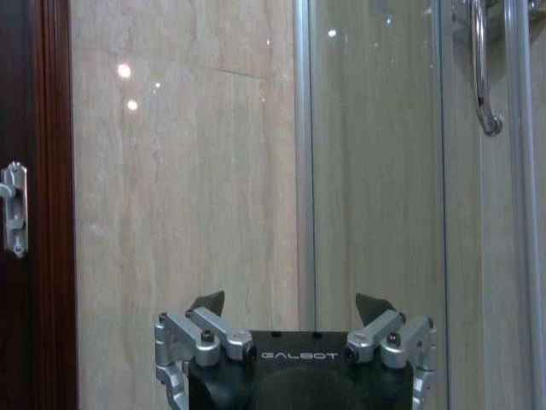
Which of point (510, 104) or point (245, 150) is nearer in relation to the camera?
point (510, 104)

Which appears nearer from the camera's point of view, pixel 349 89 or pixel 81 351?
pixel 81 351

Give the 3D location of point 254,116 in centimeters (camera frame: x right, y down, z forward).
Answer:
(-4.8, -15.2, 62.5)

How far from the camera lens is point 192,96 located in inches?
22.65

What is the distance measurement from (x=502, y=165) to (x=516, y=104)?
2.36 inches

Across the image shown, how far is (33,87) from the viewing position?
1.679ft

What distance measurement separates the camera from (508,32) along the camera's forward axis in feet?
1.215

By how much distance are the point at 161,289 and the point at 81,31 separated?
0.396 m

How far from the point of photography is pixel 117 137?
52.7 centimetres

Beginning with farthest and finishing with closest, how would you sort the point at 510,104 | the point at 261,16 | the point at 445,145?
1. the point at 261,16
2. the point at 445,145
3. the point at 510,104

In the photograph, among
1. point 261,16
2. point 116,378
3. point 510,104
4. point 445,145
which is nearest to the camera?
point 510,104

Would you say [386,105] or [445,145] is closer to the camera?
[445,145]

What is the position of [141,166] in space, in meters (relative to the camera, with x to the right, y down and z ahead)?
(-0.262, -0.059, 0.540)

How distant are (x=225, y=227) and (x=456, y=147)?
17.29 inches

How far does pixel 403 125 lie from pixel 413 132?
26mm

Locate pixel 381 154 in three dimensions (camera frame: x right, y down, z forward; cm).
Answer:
(22.0, -8.2, 57.8)

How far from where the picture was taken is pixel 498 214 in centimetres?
38.3

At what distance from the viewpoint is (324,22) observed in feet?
2.266

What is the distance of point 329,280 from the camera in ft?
2.232

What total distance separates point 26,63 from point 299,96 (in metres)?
0.543

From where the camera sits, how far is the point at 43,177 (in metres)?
0.509

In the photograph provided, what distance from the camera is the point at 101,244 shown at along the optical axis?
522mm

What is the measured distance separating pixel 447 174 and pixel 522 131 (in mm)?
105
